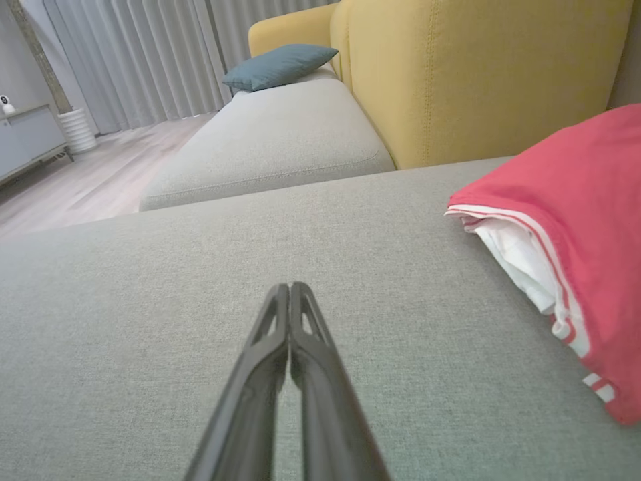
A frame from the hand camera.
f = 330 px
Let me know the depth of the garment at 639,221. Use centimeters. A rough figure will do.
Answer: Approximately 19 centimeters.
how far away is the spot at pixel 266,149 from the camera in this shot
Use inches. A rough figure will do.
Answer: Approximately 28 inches.
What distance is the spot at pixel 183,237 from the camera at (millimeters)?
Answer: Approximately 375 millimeters.
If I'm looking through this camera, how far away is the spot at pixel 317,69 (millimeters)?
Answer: Approximately 1851 millimeters.
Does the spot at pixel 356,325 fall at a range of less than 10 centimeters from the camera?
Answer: Nope.
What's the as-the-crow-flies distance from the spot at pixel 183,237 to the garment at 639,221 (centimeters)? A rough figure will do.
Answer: Approximately 38 centimeters.
